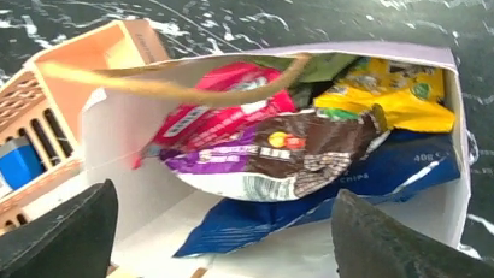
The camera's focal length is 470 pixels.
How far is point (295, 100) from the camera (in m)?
0.23
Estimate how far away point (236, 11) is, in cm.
38.4
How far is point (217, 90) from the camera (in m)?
0.21
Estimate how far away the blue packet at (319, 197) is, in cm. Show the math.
True size ≈ 13.3 cm
Edges: (175, 256), (452, 144)
Size in pixels = √((452 − 175)² + (256 − 144)²) = 299 px
Depth = focal length × true size ÷ size in pixels = 470 × 13.3 ÷ 299 = 20.9 cm
